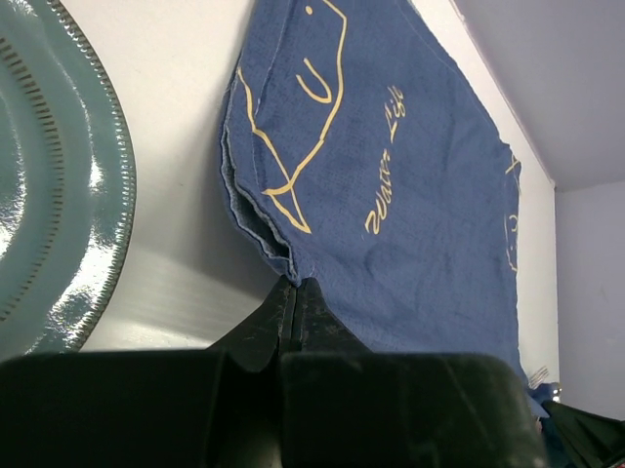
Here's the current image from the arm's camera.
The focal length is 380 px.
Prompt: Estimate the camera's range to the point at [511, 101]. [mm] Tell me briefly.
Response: Close to 708 millimeters.

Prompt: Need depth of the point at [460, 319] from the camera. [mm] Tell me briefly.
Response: It's roughly 411 millimeters from the lens.

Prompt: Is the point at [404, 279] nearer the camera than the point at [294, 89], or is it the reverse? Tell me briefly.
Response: It looks like the point at [294, 89] is nearer.

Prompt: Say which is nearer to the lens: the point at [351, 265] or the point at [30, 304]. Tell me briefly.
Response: The point at [30, 304] is in front.

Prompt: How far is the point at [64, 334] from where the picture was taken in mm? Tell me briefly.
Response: 138 millimeters from the camera.

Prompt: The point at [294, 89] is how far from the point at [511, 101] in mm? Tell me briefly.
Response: Approximately 603 millimeters.

